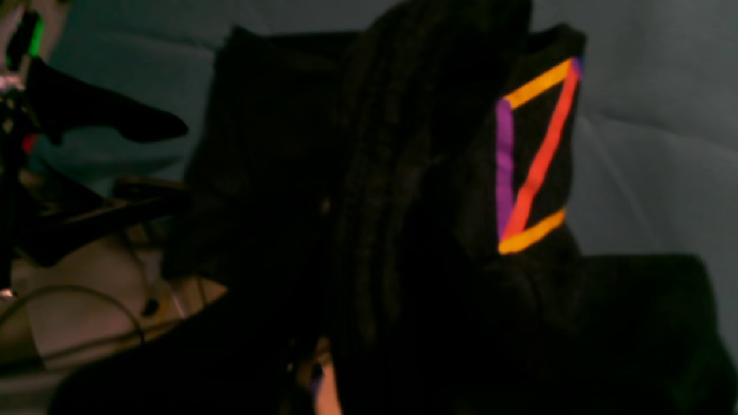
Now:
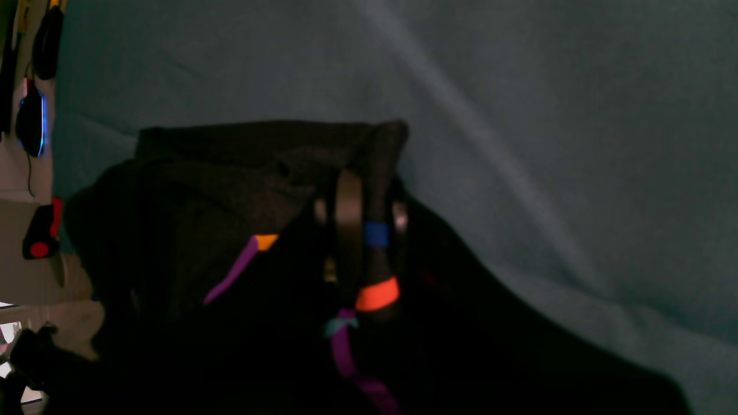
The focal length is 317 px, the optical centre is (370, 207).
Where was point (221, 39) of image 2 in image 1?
out of view
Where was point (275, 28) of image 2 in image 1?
out of view
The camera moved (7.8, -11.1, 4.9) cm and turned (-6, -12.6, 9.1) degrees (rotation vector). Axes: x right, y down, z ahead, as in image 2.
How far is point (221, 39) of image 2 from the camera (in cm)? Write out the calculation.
Same point in image 1: out of view, so can't triangulate
Depth ≈ 21.5 cm
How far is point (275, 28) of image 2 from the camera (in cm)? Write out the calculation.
Same point in image 1: out of view, so can't triangulate
Depth ≈ 18.6 cm
